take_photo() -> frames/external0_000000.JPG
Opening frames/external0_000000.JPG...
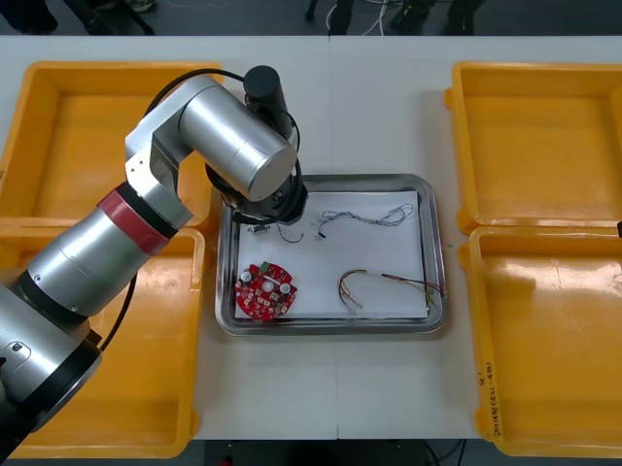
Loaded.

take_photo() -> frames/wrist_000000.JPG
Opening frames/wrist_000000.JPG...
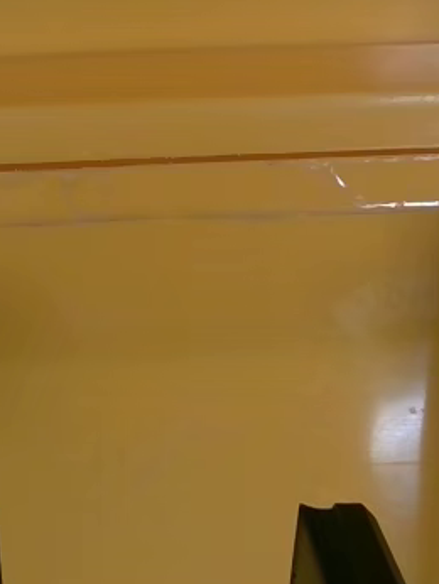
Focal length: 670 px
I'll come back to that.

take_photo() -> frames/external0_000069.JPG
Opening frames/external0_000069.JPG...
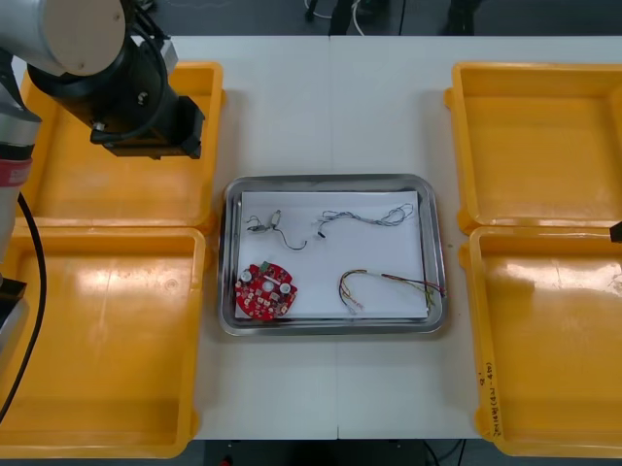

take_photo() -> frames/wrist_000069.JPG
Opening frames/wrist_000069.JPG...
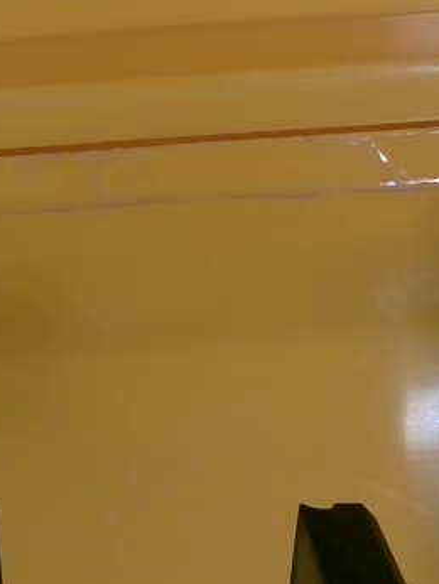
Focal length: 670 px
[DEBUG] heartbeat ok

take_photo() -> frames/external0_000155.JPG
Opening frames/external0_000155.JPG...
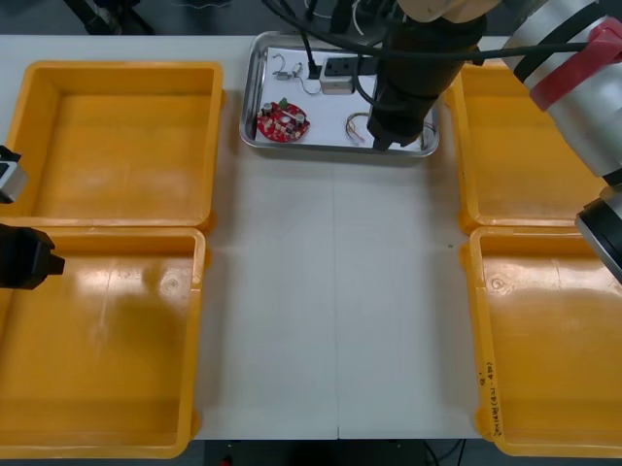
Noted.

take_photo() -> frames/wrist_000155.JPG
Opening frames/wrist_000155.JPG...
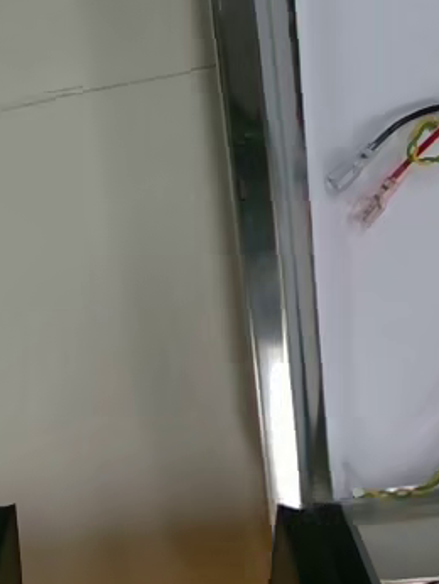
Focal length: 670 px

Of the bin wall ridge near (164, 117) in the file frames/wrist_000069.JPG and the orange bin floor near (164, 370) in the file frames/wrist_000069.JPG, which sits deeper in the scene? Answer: The orange bin floor, it's more distant.
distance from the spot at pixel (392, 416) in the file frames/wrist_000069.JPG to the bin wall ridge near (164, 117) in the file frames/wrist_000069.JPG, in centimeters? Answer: My estimate is 18.0 cm.
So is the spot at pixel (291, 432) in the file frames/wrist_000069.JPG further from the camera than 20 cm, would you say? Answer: yes
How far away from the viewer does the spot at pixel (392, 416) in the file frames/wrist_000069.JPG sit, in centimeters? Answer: It's roughly 28.9 cm from the lens.
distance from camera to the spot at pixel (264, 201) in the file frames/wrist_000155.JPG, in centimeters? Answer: About 20.2 cm.
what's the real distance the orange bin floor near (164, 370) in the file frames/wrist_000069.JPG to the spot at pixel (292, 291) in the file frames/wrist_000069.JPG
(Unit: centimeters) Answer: I'd say 6.0 cm.
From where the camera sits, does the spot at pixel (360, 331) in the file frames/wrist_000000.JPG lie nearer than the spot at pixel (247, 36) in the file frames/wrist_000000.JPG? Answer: no
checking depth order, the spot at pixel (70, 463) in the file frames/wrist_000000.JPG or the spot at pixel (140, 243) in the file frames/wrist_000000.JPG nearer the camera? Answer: the spot at pixel (140, 243) in the file frames/wrist_000000.JPG
